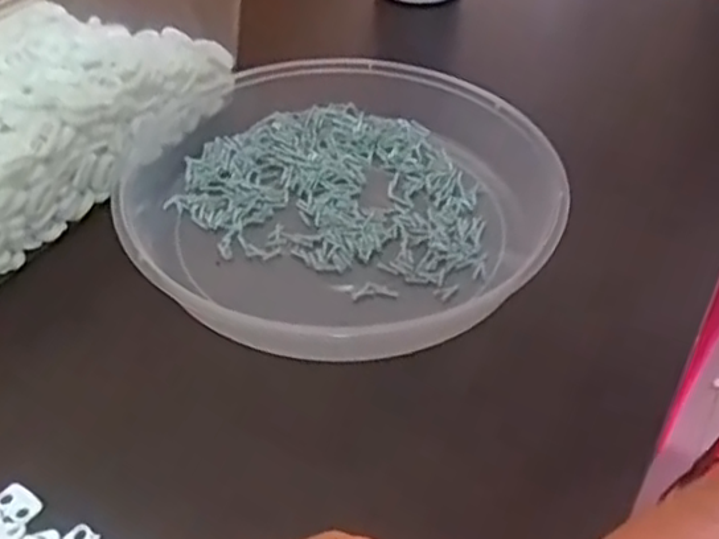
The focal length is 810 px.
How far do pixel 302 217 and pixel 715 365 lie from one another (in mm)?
1134

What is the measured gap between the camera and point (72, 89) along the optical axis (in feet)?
1.41

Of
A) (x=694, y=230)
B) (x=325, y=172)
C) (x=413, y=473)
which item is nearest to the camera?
(x=413, y=473)

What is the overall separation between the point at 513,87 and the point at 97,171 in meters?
0.54

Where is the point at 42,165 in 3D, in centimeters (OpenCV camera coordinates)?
(-16.1, -5.3, 41.1)

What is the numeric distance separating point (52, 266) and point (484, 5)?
1.729ft

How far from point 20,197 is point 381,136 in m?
0.22

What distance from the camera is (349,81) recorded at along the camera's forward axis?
0.53 m

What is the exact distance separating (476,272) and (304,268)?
91 mm

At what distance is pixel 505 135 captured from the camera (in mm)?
486

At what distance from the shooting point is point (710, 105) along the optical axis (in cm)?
78.8

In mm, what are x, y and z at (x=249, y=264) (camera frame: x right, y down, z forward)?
(-59, -2, 436)

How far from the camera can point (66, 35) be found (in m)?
0.46

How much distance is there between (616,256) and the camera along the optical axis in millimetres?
983

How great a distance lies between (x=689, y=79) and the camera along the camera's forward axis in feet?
2.52

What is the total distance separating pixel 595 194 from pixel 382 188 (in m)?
0.52

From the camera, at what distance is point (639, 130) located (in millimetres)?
849

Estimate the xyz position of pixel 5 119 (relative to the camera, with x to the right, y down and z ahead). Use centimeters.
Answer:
(-17.9, -7.6, 41.0)

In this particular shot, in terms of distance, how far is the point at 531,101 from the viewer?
0.87 metres

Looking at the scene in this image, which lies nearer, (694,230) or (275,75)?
(275,75)

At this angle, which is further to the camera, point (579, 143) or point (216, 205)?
point (579, 143)

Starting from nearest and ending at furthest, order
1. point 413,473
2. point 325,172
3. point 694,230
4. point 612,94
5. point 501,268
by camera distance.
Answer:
point 413,473 → point 501,268 → point 325,172 → point 612,94 → point 694,230
